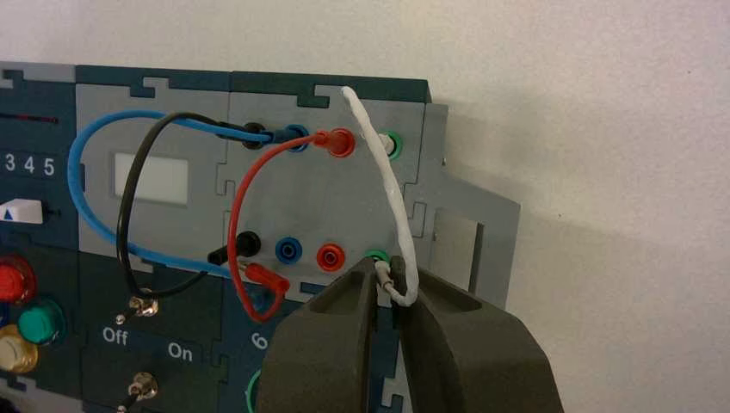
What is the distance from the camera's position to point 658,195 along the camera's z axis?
22.2cm

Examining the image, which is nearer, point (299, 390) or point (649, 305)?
point (299, 390)

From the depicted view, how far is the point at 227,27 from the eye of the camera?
0.894 ft

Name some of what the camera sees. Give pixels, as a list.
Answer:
- white wire [391, 194]

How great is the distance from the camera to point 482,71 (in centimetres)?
23.6

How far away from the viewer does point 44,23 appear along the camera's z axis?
0.309 m

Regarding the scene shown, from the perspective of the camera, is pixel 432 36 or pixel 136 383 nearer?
pixel 136 383

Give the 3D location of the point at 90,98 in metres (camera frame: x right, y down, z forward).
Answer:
(-0.152, -0.062, 0.205)

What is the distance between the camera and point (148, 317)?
0.214 meters

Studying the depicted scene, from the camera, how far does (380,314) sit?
181 mm

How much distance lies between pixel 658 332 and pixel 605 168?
110 mm

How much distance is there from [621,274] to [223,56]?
316 mm

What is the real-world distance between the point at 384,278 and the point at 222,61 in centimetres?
22.8

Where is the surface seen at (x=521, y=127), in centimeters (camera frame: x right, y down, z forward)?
(10.4, -5.2, 23.5)

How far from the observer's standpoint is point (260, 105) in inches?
7.16

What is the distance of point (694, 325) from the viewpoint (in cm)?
22.6

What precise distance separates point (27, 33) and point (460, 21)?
1.189ft
